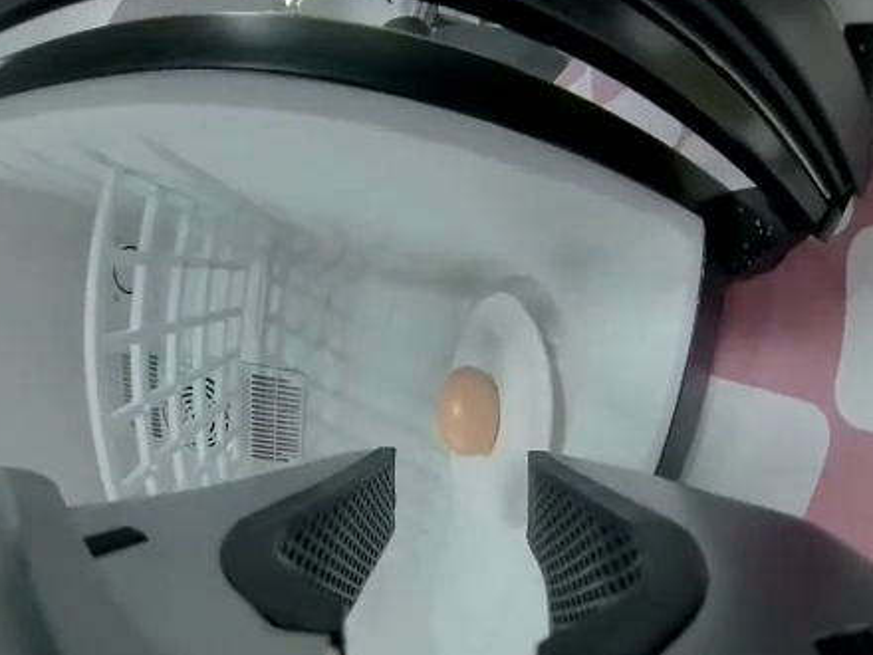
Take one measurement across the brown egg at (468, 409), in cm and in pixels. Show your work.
Actual span ≈ 5.9 cm
Edge pixels: (468, 368), (468, 457)
Apparent span = 457 − 368 = 89 px
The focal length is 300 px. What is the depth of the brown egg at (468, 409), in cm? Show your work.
Depth = focal length × actual span ÷ apparent span = 300 × 5.9 ÷ 89 = 19.9 cm
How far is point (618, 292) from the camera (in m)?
0.12
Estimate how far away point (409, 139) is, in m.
0.07
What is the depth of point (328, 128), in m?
0.06
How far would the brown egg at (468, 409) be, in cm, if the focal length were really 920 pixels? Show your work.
Depth = focal length × actual span ÷ apparent span = 920 × 5.9 ÷ 89 = 61.0 cm
